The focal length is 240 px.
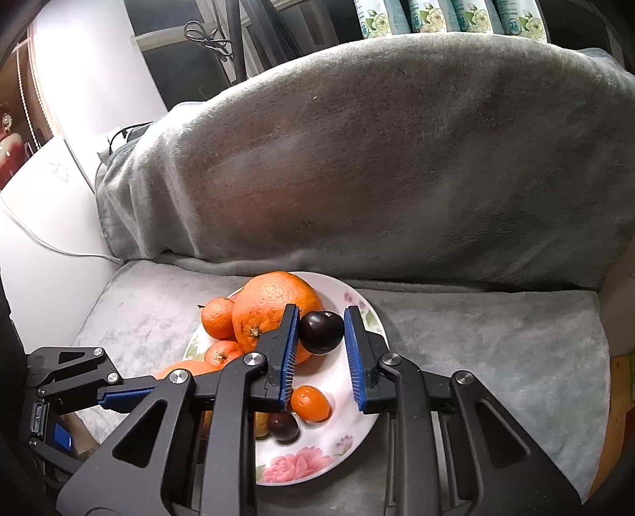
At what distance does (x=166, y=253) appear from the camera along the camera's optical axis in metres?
0.384

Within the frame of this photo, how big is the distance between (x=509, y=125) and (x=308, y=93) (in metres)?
0.118

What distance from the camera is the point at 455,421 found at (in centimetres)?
5.2

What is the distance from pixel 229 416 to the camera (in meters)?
0.052

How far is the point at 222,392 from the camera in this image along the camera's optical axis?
6.1cm

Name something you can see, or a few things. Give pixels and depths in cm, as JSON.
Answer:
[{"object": "plate", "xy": [339, 423], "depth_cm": 12.7}, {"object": "grey blanket", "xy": [377, 158], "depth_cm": 14.0}]

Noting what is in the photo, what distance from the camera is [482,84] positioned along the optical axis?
8.2cm

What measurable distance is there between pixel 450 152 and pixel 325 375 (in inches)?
6.84

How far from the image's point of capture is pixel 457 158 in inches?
4.64

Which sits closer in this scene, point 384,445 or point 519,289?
point 384,445

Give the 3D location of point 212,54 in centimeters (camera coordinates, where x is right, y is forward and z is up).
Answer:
(-43.0, 68.0, 79.2)

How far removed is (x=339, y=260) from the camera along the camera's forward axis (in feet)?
0.742

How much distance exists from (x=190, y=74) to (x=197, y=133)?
2.646 ft

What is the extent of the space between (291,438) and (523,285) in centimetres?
21.5

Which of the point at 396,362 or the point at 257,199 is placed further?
the point at 257,199

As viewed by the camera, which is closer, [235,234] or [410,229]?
[410,229]

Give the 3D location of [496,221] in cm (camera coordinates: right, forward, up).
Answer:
(11.9, 13.1, 2.0)

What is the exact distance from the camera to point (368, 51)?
0.319 feet
